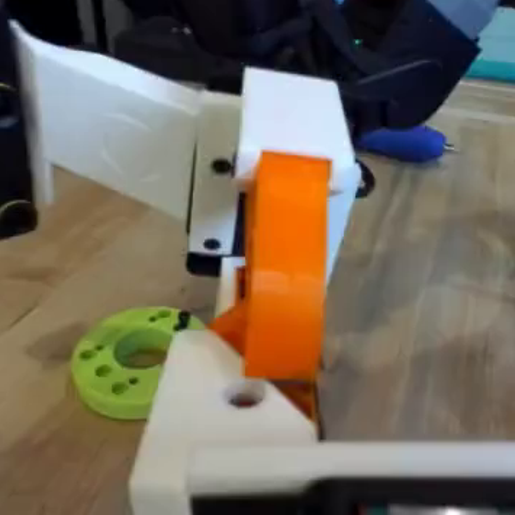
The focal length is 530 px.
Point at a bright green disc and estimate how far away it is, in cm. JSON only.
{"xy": [119, 354], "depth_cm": 35.3}
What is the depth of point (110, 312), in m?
0.401
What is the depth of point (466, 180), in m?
0.635
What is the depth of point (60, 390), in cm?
33.8
